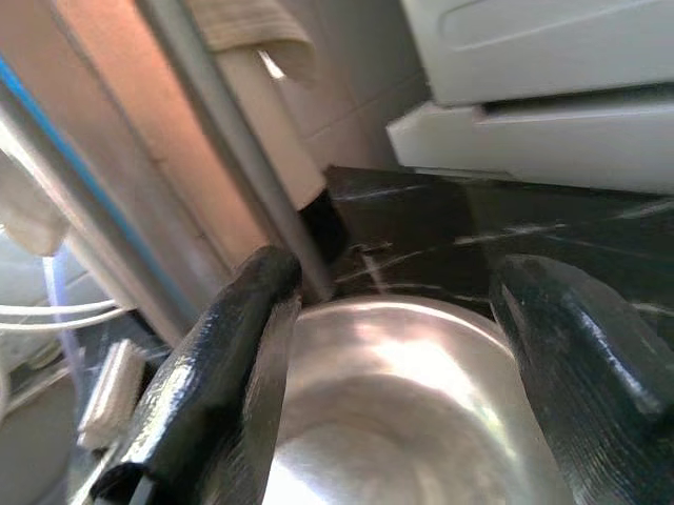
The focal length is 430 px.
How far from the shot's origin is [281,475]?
0.173 m

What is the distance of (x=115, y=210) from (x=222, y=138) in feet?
0.224

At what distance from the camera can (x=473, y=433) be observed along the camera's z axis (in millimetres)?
153

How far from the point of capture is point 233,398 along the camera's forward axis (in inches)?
2.28

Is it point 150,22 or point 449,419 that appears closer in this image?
point 449,419

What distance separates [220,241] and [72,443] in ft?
0.584

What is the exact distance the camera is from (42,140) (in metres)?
0.196

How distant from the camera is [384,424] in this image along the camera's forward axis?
0.575 ft

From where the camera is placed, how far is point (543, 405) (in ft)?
0.248

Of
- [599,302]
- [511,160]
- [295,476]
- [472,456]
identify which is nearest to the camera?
[599,302]

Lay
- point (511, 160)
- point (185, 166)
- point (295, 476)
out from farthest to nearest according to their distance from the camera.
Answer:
1. point (511, 160)
2. point (185, 166)
3. point (295, 476)

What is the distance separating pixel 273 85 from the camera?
35.6 cm

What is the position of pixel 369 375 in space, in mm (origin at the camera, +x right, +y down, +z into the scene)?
(14, 59, 191)

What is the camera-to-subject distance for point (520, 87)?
32.7 centimetres

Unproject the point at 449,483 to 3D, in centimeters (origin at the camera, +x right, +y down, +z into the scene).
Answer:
(3.9, 8.4, 14.7)

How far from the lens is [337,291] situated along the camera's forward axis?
288mm

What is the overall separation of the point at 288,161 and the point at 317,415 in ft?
0.744

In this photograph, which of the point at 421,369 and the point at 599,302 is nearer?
the point at 599,302

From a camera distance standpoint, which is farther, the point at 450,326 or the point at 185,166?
the point at 185,166

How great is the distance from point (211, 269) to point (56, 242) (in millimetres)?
150

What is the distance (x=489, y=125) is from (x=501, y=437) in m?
0.293

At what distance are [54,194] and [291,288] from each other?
0.605 ft

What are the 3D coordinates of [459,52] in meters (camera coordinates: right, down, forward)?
(0.102, -0.163, 0.350)
